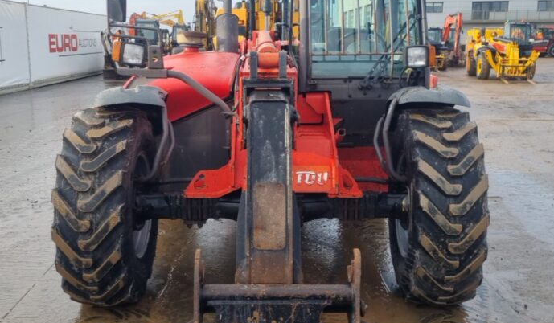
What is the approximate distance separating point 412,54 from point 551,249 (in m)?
2.51

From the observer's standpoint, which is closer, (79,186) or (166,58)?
(79,186)

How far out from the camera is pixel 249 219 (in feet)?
9.83

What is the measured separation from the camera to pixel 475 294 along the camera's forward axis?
4.14 m

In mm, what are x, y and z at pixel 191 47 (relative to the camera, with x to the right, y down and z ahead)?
(-923, -1231, 6360)

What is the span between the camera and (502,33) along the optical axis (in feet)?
83.6

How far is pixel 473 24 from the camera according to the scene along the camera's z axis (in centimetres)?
5556

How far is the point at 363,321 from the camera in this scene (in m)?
2.85

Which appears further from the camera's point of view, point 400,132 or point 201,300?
point 400,132

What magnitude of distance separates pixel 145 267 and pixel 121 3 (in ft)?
6.14

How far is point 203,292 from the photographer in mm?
2746

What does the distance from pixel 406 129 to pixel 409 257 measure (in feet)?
2.78

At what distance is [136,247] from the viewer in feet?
14.2

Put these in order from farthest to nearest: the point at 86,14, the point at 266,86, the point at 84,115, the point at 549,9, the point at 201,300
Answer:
the point at 549,9
the point at 86,14
the point at 84,115
the point at 266,86
the point at 201,300

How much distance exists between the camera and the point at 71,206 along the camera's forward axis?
3621 millimetres

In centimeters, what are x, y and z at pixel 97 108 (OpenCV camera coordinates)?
(-122, -37, 401)

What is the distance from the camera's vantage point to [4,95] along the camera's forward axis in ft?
58.7

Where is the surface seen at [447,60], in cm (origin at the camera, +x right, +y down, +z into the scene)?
(904, -535, 3135)

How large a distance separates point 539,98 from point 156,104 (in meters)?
15.9

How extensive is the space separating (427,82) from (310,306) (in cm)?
250

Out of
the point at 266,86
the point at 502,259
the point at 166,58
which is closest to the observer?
the point at 266,86

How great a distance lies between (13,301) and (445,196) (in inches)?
125
